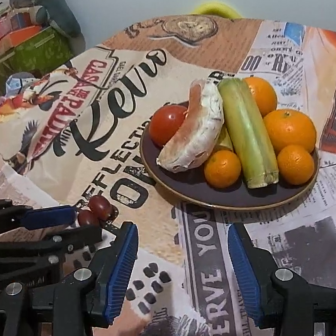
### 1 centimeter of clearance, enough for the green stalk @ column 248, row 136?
no

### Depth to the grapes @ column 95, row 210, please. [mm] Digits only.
214

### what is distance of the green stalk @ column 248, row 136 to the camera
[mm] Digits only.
202

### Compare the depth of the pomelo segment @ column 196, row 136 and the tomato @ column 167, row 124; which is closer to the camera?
pomelo segment

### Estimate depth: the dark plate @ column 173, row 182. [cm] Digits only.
21.0

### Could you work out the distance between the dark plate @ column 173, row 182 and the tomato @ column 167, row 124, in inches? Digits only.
2.4

